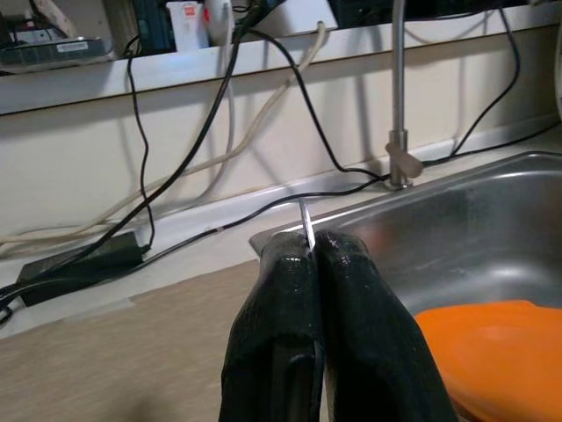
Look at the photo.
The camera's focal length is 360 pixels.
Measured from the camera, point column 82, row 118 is 42 cm away.
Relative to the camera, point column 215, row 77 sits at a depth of 43 cm.
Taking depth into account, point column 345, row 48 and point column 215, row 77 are 19 cm apart.
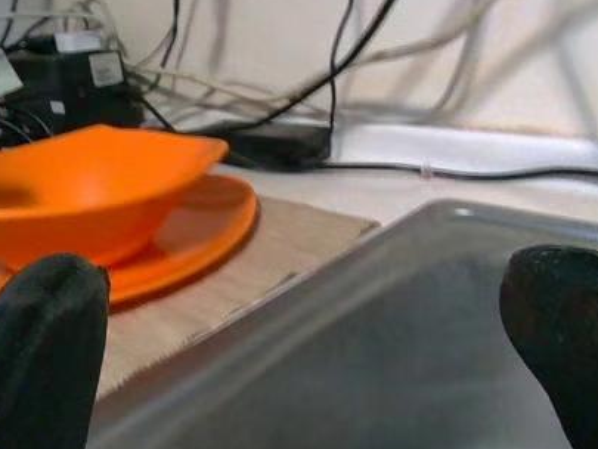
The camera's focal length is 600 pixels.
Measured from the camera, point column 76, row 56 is 66 cm away.
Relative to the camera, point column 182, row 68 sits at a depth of 68 cm.
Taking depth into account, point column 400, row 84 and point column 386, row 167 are 7 cm apart.
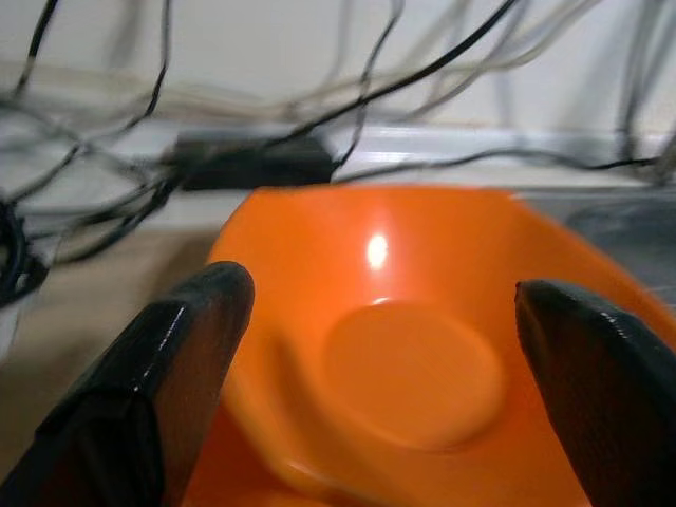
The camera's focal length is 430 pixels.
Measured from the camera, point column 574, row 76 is 45 cm away.
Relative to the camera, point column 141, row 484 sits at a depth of 6 cm.
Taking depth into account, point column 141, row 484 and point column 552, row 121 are 53 cm apart.
